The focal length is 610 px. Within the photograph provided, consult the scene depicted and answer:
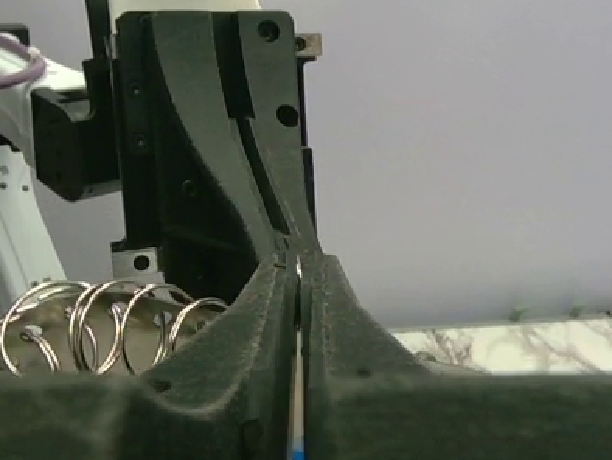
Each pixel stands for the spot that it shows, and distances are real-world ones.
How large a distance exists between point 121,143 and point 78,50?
0.526m

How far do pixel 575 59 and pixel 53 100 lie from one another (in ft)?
2.266

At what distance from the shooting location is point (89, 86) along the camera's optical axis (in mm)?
315

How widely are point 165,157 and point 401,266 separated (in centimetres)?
68.6

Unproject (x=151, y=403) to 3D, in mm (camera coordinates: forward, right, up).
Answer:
(41, -10, -11)

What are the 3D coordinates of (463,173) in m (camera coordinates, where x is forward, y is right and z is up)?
(0.827, 0.217, 0.078)

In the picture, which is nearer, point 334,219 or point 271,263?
point 271,263

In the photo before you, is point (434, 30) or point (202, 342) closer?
point (202, 342)

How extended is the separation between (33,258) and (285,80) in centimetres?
37.9

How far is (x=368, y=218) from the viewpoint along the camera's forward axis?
0.827m

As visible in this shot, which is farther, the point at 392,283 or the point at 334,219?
the point at 392,283

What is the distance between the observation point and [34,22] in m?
0.660

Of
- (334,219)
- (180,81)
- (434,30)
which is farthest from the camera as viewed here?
(334,219)

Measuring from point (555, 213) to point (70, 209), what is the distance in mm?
666

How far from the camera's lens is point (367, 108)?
2.508 ft

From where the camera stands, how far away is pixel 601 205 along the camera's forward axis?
890mm

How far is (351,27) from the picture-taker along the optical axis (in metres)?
0.719

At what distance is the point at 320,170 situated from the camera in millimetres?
788

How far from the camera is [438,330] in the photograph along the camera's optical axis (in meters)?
0.847

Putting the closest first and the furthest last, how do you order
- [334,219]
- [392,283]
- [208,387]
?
[208,387] < [334,219] < [392,283]

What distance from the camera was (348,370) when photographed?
8.0 cm

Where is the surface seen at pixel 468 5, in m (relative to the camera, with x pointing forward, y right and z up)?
(0.733, 0.202, 0.279)

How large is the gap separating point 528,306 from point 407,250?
23.5 cm
